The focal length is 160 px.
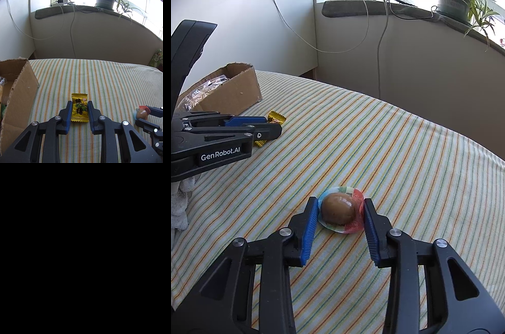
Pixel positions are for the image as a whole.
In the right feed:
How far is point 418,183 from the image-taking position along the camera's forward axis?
0.138 metres

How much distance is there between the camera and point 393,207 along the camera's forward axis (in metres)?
0.127

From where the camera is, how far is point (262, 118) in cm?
17.3

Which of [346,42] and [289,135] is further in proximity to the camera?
[346,42]

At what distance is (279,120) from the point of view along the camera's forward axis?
7.12 inches

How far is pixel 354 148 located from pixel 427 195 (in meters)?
0.088

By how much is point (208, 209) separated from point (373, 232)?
0.530ft

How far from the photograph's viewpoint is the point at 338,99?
21.7 cm

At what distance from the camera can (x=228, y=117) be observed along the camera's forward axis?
0.144 metres

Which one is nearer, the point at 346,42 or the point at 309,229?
the point at 309,229

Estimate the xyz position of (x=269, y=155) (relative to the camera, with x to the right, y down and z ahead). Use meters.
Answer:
(-0.075, -0.012, 0.161)

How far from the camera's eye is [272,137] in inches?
6.62

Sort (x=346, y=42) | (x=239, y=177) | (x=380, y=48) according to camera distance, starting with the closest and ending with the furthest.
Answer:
(x=239, y=177), (x=380, y=48), (x=346, y=42)

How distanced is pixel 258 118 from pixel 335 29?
53.5 cm

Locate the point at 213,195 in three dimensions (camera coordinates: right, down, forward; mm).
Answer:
(-137, 32, 131)

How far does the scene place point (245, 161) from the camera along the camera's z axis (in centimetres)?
15.8

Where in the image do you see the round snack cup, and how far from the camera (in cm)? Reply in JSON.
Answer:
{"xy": [341, 209], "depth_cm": 11.1}

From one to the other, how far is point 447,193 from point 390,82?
49.1 centimetres
